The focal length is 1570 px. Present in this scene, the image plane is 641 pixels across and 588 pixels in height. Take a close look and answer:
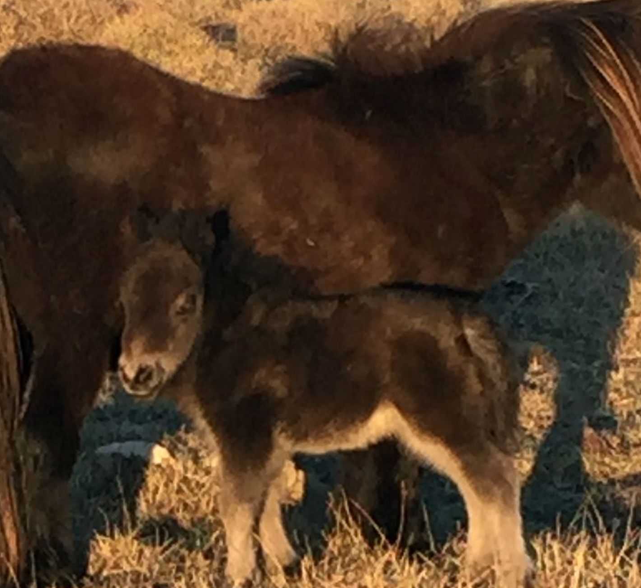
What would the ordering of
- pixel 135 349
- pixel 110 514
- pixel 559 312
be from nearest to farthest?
pixel 135 349
pixel 110 514
pixel 559 312

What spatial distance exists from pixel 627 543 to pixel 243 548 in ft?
4.07

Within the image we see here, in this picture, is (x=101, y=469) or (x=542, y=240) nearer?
(x=101, y=469)

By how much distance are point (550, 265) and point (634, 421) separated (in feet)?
7.00

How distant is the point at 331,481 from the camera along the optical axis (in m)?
6.22

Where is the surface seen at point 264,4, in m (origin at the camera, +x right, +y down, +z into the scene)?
(-0.66, -3.38, 18.31)

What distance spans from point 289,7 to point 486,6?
11.8 metres

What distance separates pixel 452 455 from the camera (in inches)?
186

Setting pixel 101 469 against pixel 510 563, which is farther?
pixel 101 469

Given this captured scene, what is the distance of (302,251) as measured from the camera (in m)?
5.02

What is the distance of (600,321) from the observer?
26.3 ft

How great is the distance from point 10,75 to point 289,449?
4.73 feet

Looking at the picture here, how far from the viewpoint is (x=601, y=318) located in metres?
8.05

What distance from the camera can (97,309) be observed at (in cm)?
480

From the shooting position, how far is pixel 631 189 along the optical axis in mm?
5343

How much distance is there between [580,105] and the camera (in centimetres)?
528

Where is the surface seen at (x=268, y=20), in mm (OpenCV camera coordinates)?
(-547, -2892, 16557)

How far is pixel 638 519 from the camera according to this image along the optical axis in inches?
228

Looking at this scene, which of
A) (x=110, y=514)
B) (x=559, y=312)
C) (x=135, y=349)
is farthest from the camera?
(x=559, y=312)

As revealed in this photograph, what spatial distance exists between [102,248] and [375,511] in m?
1.36

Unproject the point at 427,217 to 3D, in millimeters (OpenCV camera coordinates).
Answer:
(347, -249, 5071)

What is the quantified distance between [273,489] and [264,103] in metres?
1.27

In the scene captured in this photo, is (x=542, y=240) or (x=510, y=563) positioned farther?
(x=542, y=240)
